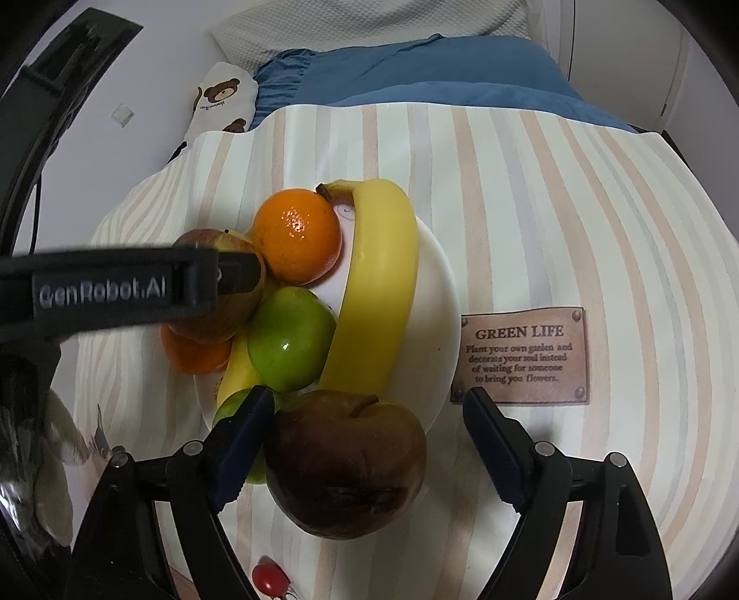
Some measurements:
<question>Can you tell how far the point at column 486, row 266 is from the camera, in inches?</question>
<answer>5.5 in</answer>
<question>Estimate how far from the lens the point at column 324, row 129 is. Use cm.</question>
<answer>19.7 cm</answer>
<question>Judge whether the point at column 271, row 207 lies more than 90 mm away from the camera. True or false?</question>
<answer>true</answer>
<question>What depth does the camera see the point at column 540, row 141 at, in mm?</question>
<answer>157 mm</answer>
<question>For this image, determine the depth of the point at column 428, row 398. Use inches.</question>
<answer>4.8 in</answer>
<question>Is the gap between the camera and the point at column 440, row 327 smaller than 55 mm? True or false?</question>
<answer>false</answer>
